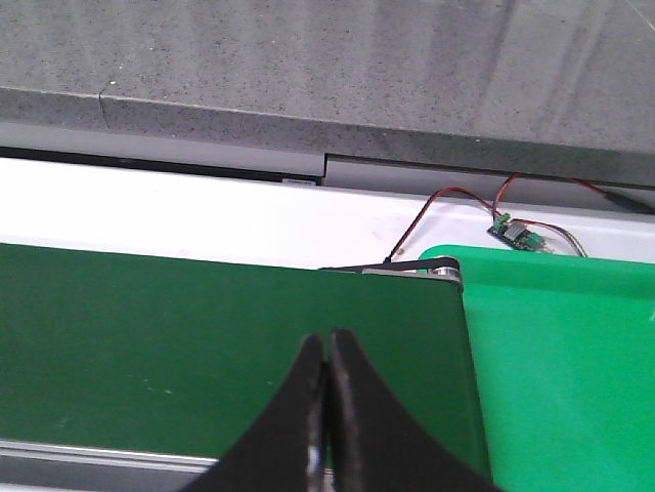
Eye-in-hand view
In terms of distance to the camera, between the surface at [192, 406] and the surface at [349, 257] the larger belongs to the surface at [349, 257].
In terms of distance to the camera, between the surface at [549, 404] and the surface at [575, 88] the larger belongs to the surface at [575, 88].
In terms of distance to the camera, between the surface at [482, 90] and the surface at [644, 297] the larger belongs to the surface at [482, 90].
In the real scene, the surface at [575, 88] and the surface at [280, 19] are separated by 37.0 cm, point to point.
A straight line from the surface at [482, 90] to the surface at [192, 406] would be 44.7 cm long.
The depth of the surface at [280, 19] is 66.0 cm.
